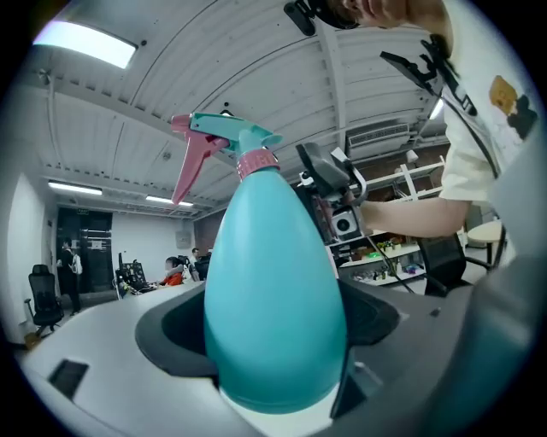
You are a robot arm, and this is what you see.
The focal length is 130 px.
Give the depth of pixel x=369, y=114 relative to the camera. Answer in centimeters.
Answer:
approx. 155.4 centimeters
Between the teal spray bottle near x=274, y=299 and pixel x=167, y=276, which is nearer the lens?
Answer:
the teal spray bottle near x=274, y=299
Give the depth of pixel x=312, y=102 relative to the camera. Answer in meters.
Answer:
approx. 1.413 meters
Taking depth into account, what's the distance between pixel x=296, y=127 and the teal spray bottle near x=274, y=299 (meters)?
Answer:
approx. 2.433 meters
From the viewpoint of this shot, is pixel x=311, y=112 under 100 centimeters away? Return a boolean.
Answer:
false
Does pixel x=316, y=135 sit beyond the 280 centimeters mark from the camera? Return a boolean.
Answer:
false
